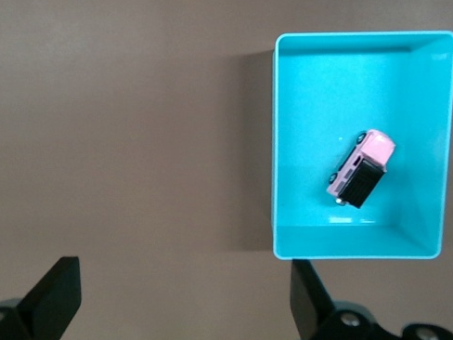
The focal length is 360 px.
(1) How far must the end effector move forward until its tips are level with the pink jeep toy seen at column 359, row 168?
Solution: 345 millimeters
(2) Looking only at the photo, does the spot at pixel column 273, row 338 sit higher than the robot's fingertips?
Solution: no
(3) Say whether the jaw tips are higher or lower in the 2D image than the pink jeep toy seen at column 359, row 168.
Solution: lower
